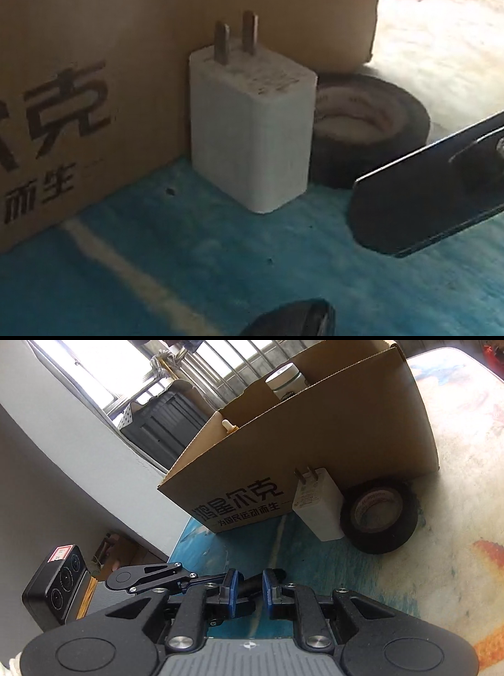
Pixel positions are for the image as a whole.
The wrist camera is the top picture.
Give me the longest visible dimension of the white charger at x=252, y=126. Report lengths in m. Number only.
Answer:
0.066
Which has the larger depth value, the black tape roll at x=366, y=131 or the white charger at x=252, y=126?
Answer:
black tape roll
